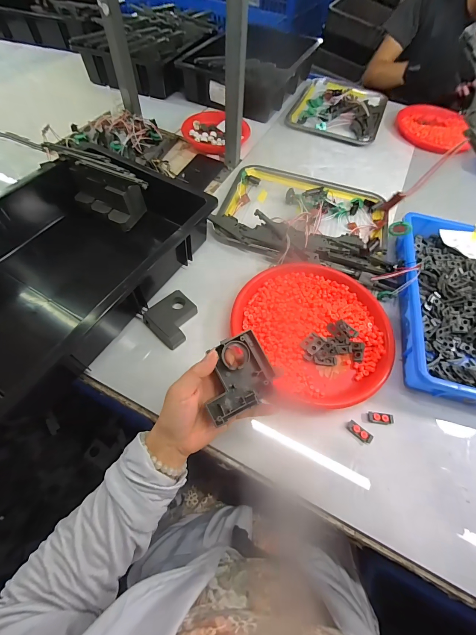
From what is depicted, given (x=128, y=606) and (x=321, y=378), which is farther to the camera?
(x=321, y=378)

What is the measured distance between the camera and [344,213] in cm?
62.4

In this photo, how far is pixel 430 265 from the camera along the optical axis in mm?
521

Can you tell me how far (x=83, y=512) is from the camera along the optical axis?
0.922 feet

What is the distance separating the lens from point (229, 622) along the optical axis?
8.69 inches

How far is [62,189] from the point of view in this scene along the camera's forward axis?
0.574 m

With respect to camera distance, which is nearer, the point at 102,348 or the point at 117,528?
the point at 117,528

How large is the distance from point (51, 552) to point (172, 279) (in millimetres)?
393

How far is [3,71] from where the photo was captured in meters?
1.201

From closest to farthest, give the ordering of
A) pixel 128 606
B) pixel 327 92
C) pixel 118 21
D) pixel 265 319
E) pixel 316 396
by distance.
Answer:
pixel 128 606
pixel 316 396
pixel 265 319
pixel 118 21
pixel 327 92

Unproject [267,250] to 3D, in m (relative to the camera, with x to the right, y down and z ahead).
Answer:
(0.058, -0.133, 0.549)

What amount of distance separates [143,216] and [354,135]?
672 millimetres

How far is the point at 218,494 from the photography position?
0.507m

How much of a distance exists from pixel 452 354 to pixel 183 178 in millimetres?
688

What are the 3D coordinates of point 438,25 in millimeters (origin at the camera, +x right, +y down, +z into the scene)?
(672, -979, 925)

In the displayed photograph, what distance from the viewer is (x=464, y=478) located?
0.381m

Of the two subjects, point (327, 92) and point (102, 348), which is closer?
point (102, 348)

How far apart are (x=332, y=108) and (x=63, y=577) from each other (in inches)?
46.48

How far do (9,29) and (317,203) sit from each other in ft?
4.892

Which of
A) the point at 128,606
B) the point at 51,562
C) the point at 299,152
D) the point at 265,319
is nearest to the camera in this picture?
the point at 128,606

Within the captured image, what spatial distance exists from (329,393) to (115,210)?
1.710ft

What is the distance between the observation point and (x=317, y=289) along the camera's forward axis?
0.500m

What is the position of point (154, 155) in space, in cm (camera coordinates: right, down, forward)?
(-21.7, -41.9, 71.4)
